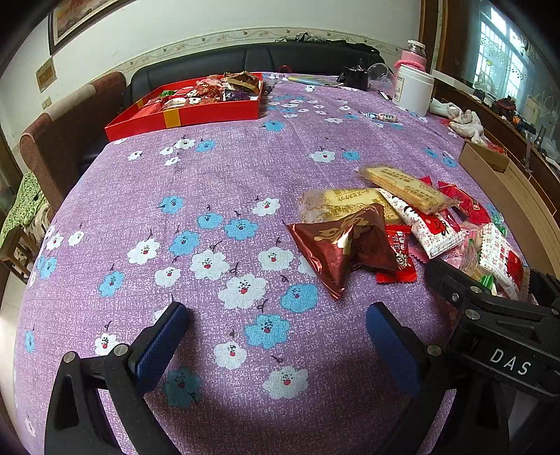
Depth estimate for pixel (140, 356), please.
0.062 meters

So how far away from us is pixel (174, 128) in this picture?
0.256 meters

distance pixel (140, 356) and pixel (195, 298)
0.056 meters

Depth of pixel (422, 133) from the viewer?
0.259 meters

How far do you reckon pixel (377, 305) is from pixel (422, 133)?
0.323 meters

